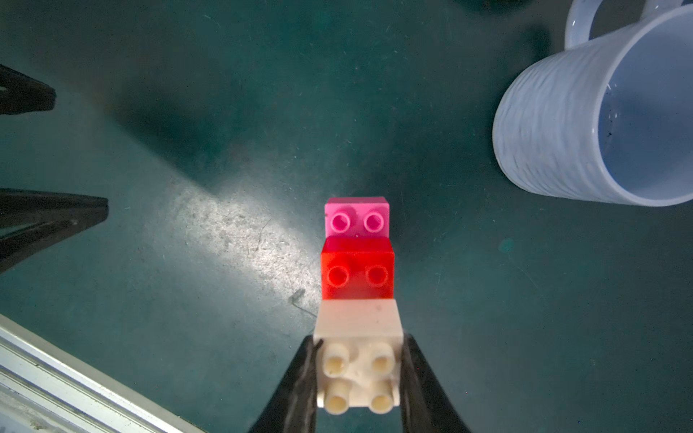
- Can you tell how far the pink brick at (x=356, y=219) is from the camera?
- ~11.2 cm
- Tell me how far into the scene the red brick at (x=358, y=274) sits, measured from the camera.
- ~9.9 cm
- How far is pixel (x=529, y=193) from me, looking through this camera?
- ~21.8 cm
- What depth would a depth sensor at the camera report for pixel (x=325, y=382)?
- ~8.2 cm
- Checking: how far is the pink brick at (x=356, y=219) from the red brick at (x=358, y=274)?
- ~2.4 cm
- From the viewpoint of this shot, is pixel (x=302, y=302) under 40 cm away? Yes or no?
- Yes
